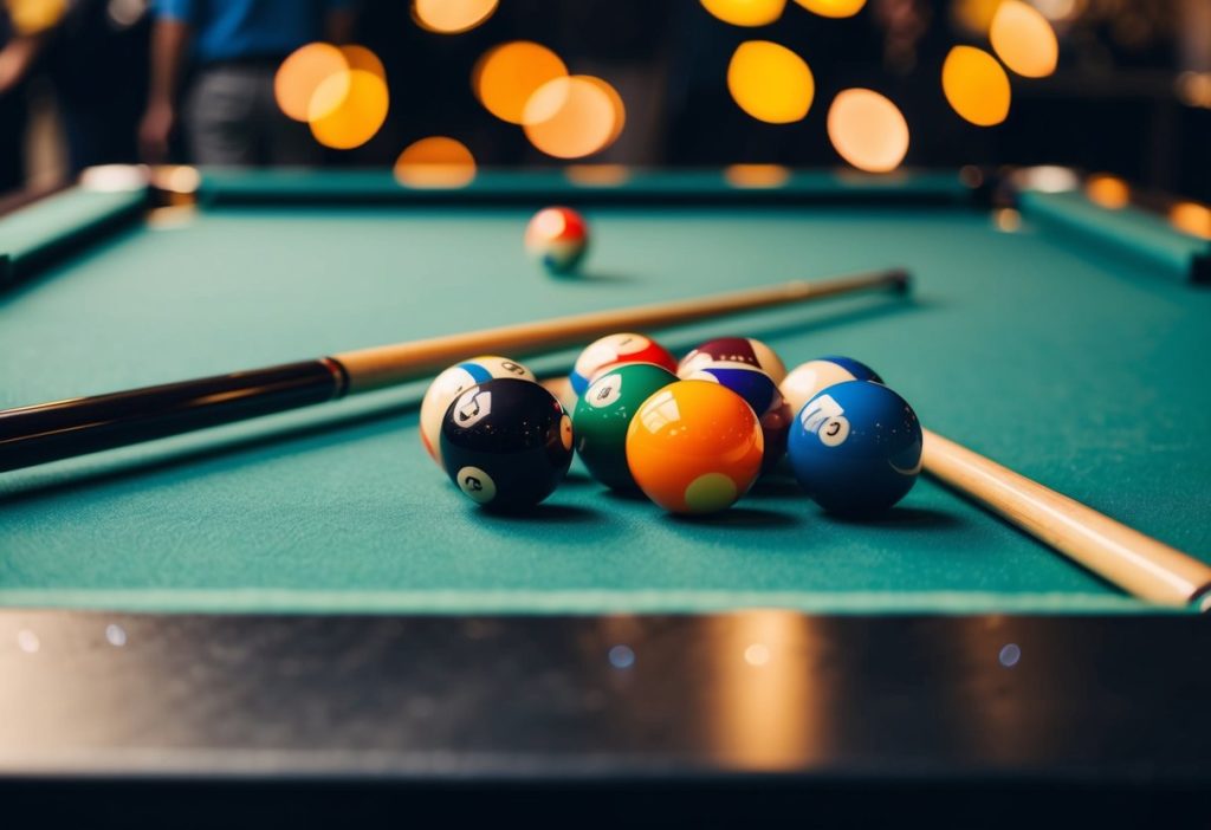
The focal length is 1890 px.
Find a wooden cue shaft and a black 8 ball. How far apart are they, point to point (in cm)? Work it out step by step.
Wooden cue shaft: pixel (584, 326), depth ≈ 111.6 cm
Black 8 ball: pixel (506, 443), depth ≈ 81.8 cm
Gap in the image plane ≈ 7.1 cm
Depth gap = 111.6 − 81.8 = 29.8 cm
Distance = √(gap in the image plane² + depth gap²) = √(7.1² + 29.8²) = 30.6 cm
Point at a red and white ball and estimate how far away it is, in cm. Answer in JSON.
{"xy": [616, 356], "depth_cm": 97.2}
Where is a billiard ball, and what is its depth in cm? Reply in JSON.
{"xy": [694, 447], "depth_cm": 81.5}
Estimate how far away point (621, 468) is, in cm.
85.4
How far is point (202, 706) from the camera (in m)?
0.615
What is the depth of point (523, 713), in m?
0.614
